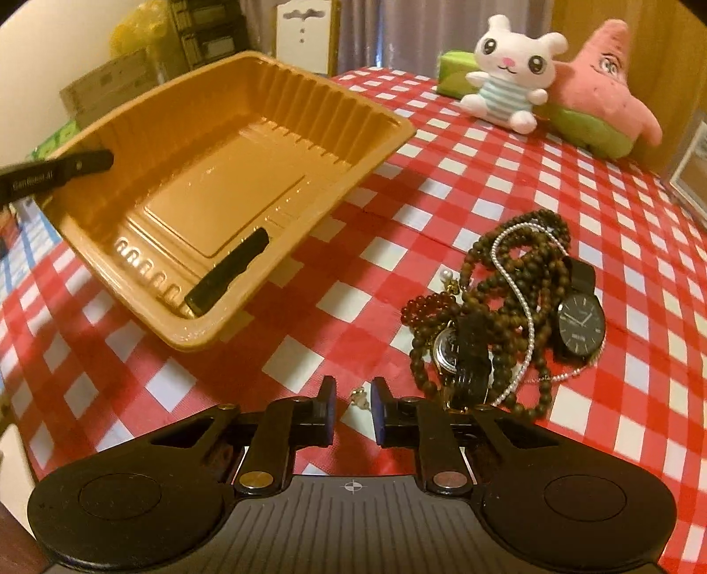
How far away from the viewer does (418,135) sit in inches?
14.66

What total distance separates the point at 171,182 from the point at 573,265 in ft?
1.097

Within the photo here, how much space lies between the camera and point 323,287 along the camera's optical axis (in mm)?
225

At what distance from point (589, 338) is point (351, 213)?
209 mm

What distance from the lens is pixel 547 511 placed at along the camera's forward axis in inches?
1.66

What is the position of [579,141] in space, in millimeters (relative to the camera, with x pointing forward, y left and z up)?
(386, -358, 260)

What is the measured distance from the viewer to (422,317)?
20.7 centimetres

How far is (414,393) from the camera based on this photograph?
0.180 m

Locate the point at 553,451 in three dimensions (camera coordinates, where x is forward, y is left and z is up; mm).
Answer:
(59, -45, -33)

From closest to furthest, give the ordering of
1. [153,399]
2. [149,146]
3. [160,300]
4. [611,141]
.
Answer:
[153,399] < [160,300] < [149,146] < [611,141]

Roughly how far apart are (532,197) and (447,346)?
0.225 metres

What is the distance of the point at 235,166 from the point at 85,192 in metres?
0.143

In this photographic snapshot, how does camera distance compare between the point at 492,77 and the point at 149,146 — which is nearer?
the point at 149,146

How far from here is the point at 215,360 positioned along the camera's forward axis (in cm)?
18.9

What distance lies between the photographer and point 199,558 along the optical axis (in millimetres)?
35

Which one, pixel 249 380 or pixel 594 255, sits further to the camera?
pixel 594 255

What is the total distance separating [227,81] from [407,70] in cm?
138.8

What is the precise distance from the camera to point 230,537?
0.040 meters

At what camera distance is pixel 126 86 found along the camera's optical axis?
3.099 feet

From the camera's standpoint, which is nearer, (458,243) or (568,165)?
(458,243)

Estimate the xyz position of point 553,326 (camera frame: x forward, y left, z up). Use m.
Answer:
(0.183, -0.127, -0.014)

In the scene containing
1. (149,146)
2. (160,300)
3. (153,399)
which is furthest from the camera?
(149,146)

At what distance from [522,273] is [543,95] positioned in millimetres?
331
